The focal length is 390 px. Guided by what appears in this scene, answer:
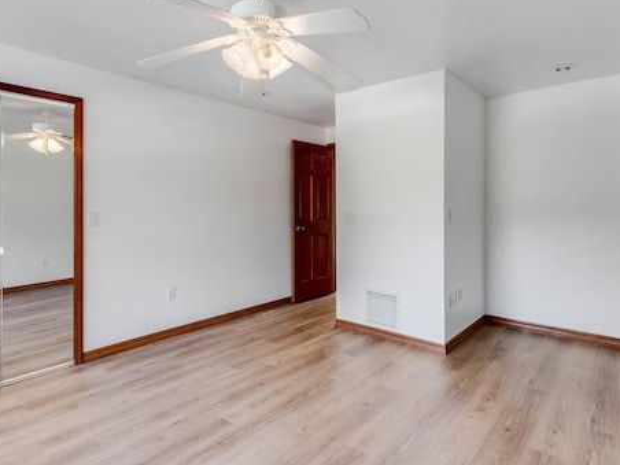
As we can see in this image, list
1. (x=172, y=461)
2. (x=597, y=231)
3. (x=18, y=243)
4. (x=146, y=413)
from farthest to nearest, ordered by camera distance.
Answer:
(x=597, y=231) > (x=18, y=243) > (x=146, y=413) > (x=172, y=461)

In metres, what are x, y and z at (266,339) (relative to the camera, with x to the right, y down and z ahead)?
(-0.41, 1.00, 3.76)

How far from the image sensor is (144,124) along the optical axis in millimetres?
3504

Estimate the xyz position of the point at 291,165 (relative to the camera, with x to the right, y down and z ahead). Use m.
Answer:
(-0.25, -0.88, 5.04)

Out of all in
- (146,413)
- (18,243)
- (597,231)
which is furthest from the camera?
(597,231)

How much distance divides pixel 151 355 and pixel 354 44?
9.70ft

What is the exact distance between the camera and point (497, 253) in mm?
4215

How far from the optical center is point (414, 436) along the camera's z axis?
2247 millimetres

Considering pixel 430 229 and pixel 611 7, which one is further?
pixel 430 229

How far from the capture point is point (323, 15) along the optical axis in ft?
5.16

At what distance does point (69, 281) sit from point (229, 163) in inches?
77.5

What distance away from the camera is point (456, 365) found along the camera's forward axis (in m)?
3.20

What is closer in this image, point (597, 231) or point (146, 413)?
point (146, 413)

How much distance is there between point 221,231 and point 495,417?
2.99m

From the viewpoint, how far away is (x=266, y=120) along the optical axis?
4.70 metres

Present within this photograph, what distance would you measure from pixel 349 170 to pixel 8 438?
326cm

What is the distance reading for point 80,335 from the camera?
3.15 m

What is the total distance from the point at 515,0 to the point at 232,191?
311cm

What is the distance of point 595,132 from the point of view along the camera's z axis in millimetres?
3585

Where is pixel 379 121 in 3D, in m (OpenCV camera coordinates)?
(0.66, -1.07, 3.70)

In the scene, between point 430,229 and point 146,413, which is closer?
point 146,413

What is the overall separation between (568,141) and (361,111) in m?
1.96

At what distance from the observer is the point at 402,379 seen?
2948 mm
